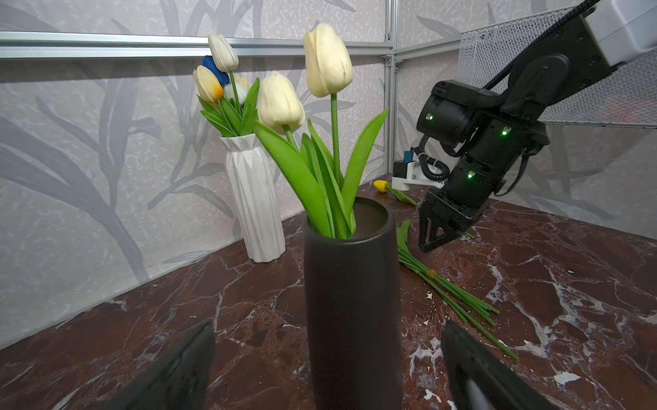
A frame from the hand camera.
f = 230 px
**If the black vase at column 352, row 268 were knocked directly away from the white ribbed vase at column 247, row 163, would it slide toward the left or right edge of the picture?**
right

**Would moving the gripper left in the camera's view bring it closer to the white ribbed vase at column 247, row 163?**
yes

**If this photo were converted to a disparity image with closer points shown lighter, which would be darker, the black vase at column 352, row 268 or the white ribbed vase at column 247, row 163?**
the white ribbed vase

